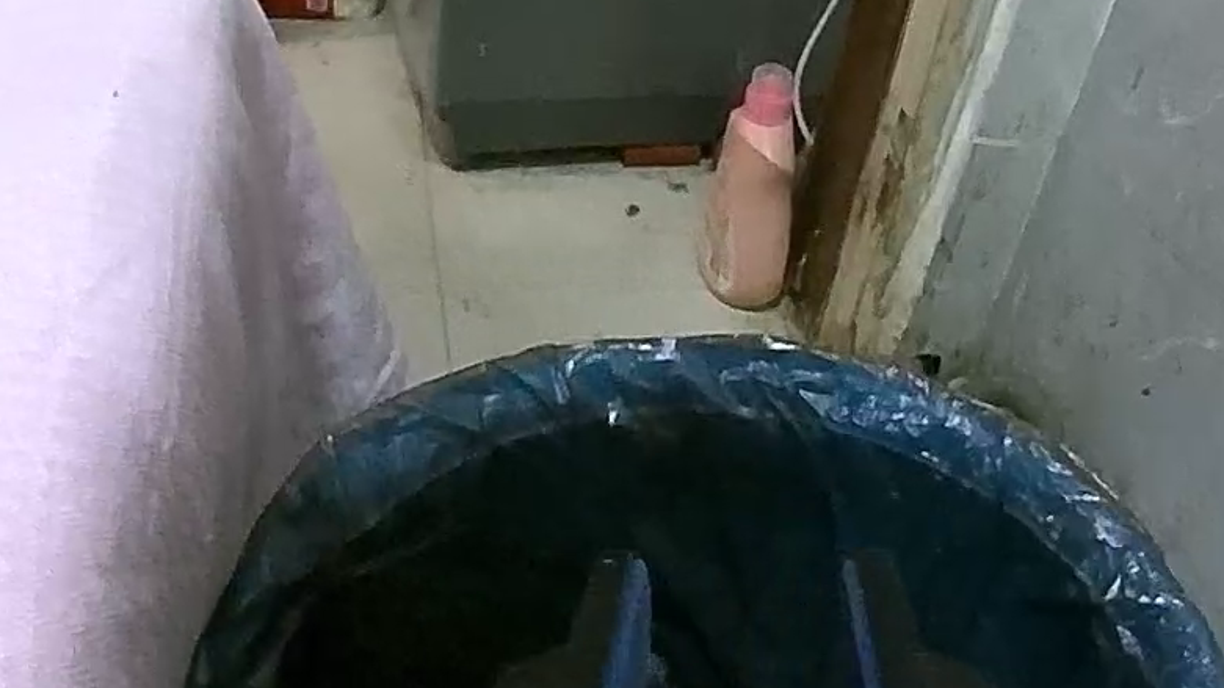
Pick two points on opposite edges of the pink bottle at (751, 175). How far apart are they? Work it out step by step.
Real size ≈ 23.7 cm
Endpoints: (739, 307), (762, 67)
Size in pixels = sqrt((762 - 739)^2 + (307 - 67)^2) = 241 px
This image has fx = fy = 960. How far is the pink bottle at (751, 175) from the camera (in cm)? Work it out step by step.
Distance from the camera = focal length * real size / size in pixels = 960 * 23.7 / 241 = 94.4 cm
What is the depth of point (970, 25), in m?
0.696
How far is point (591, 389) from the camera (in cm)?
28.8
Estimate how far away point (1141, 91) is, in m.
0.681
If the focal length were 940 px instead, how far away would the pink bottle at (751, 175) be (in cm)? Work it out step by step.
Distance from the camera = focal length * real size / size in pixels = 940 * 23.7 / 241 = 92.4 cm
